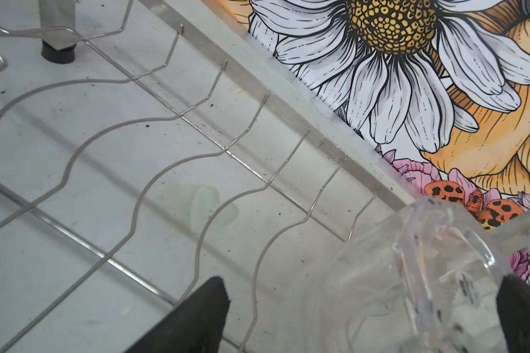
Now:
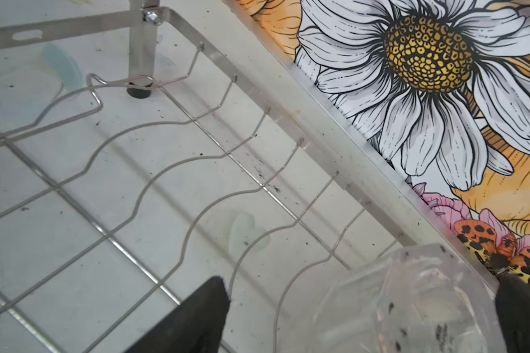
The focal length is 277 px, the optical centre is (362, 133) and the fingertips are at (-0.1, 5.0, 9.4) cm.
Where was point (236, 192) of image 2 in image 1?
[191, 157]
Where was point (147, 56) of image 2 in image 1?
[65, 13]
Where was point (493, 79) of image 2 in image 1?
[456, 36]
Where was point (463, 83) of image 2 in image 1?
[428, 42]
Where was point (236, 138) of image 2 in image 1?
[187, 105]
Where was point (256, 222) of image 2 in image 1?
[219, 193]
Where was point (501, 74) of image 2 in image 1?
[464, 31]
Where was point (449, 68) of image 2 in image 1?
[413, 27]
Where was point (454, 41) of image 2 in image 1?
out of view
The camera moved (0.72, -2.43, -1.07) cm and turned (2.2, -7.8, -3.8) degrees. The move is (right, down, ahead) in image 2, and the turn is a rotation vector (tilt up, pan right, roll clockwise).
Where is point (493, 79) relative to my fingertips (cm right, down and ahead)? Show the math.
Match in image 1: (456, 36)
Lens distortion: small, but non-square pixels can throw off triangulation
Estimated depth ≈ 29.3 cm
Right of the camera ≈ 13.8 cm
Down from the camera ≈ -5.4 cm
From the fingertips = (right, down, depth) − fingertips = (13.8, -5.4, 29.3) − (-0.1, 5.0, 9.4) = (13.9, -10.4, 19.9) cm
Is that point where the fingertips would close? no
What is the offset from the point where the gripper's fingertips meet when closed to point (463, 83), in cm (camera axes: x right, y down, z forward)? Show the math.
Match in image 1: (428, 42)
Lens distortion: small, but non-square pixels can throw off triangulation
Estimated depth ≈ 30.9 cm
Right of the camera ≈ 11.3 cm
Down from the camera ≈ -5.2 cm
From the fingertips = (right, down, depth) − fingertips = (11.3, -5.2, 30.9) − (-0.1, 5.0, 9.4) = (11.4, -10.2, 21.5) cm
Is that point where the fingertips would close? no
